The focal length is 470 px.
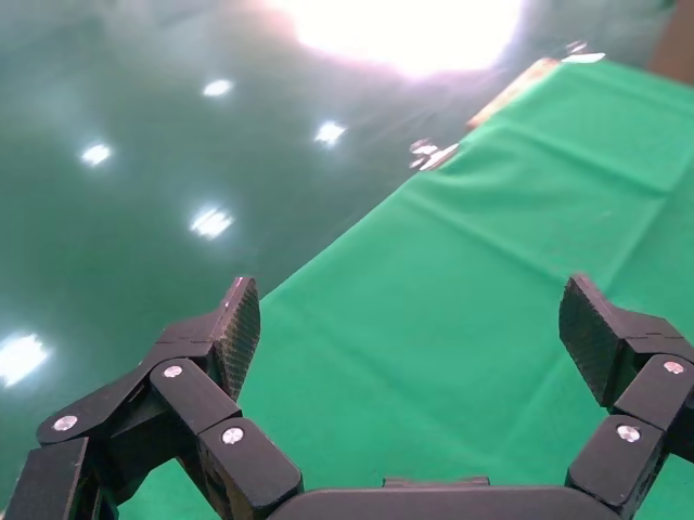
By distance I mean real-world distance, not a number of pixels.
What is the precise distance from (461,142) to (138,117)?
54.4cm

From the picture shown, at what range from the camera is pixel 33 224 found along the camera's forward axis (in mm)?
663

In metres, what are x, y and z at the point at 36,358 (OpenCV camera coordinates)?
(-0.343, 0.109, 0.540)

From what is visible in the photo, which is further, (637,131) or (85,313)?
(637,131)

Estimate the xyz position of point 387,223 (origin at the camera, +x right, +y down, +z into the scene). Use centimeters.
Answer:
(5.8, -5.1, 66.4)

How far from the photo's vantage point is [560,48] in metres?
1.01

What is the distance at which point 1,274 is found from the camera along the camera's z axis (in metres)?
0.61

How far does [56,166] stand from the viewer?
73.6cm

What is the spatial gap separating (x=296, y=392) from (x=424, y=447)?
14.7 centimetres

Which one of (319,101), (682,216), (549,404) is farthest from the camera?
(319,101)

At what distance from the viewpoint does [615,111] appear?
32.78 inches

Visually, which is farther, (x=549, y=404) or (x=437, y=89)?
(x=437, y=89)

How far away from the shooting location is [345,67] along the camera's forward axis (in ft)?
3.05

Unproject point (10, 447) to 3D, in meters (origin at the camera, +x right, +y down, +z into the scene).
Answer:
(-0.329, 0.185, 0.480)

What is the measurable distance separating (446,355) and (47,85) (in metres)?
0.84

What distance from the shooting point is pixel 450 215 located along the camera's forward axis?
2.210 feet

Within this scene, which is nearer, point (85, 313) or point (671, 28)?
point (85, 313)

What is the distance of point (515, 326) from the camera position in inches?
22.00

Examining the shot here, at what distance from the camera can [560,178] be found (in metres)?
0.72

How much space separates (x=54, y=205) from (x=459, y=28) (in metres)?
0.87

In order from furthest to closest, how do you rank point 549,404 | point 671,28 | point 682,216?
point 671,28 → point 682,216 → point 549,404

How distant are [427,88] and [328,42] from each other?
249 millimetres

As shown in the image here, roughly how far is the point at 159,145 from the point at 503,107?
592mm
